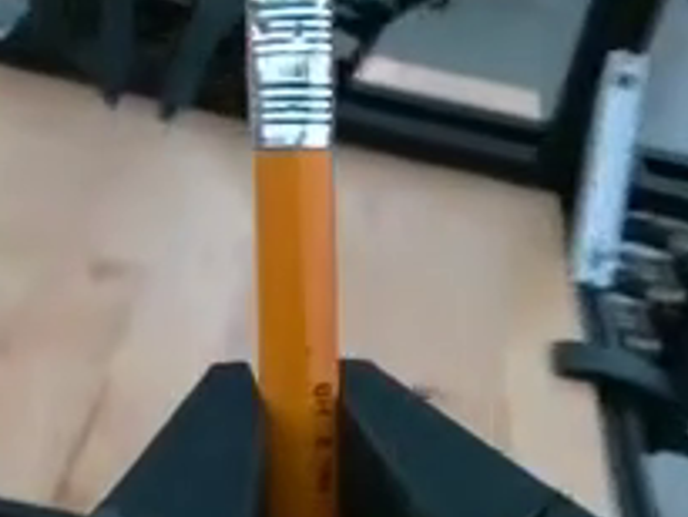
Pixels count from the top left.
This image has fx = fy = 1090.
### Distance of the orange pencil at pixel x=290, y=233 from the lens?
Measured from the camera, the orange pencil at pixel x=290, y=233 is 9.5 centimeters away.

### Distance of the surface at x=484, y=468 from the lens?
Measured from the camera, the surface at x=484, y=468 is 8.3 centimeters away.

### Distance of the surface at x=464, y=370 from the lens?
Measured from the camera, the surface at x=464, y=370 is 55.8 centimeters away.

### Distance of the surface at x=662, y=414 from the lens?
Measured from the camera, the surface at x=662, y=414 is 58.2 centimeters away.

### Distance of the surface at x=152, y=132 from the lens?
Measured from the camera, the surface at x=152, y=132 is 69.9 centimeters away.

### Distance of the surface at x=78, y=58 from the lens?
Measured from the camera, the surface at x=78, y=58 is 40.5 centimeters away.

